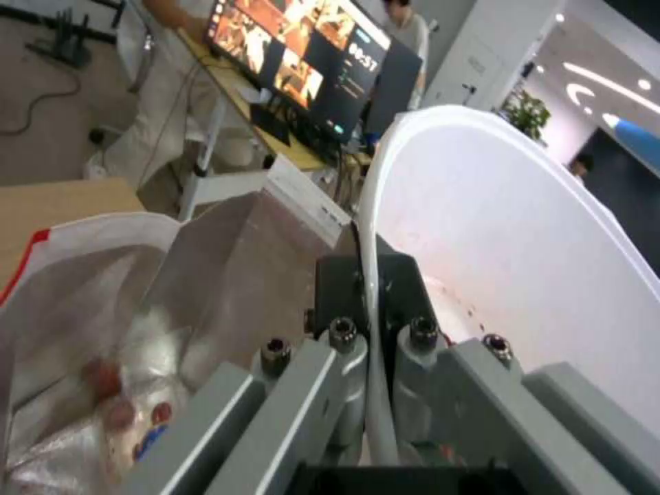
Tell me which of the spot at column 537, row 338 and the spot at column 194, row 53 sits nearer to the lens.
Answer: spot at column 537, row 338
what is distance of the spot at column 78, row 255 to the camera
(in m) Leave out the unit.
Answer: 0.24
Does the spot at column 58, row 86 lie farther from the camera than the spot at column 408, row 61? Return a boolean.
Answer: true
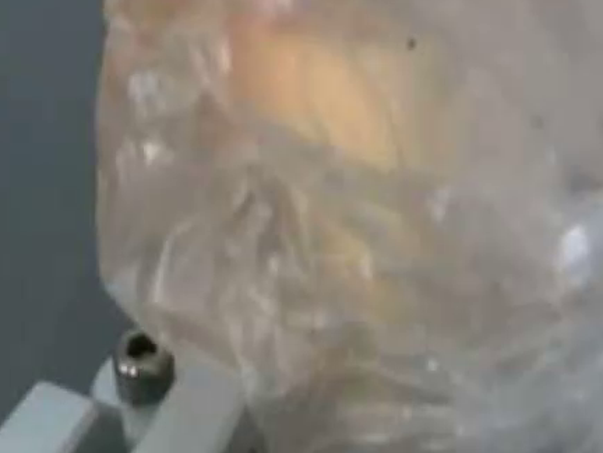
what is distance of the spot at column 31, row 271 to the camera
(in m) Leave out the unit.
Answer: 0.13
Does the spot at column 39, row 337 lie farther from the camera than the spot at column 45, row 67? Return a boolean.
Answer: false
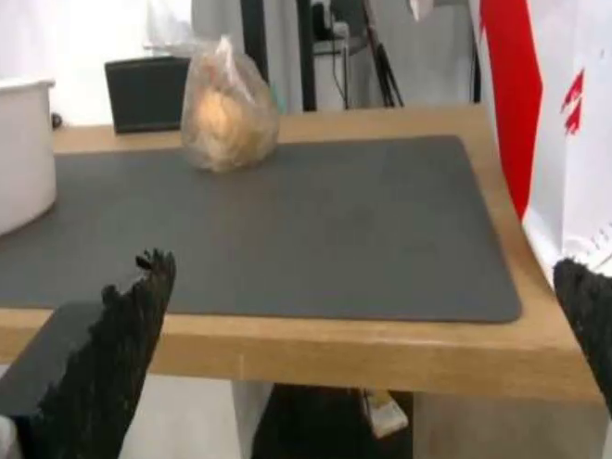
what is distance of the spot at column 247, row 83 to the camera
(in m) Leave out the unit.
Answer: 0.50
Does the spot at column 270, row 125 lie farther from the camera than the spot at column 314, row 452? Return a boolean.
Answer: false
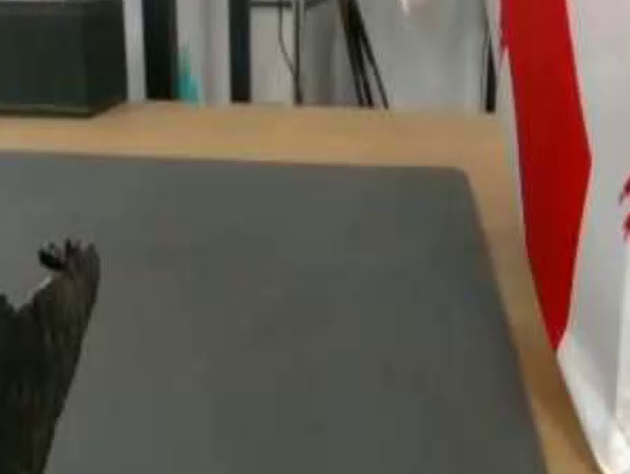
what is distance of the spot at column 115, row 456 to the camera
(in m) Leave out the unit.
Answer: 0.28
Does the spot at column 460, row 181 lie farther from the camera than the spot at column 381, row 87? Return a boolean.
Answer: false
